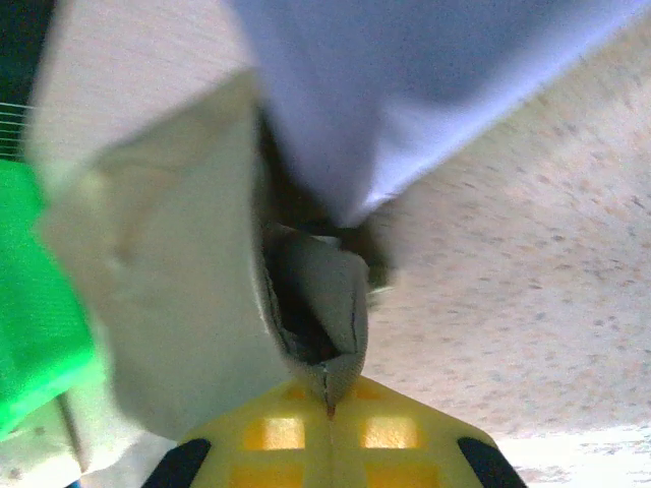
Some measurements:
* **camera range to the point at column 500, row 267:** 0.175 m
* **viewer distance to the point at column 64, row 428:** 0.615 m
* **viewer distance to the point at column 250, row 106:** 0.258 m
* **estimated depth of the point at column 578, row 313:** 0.158 m
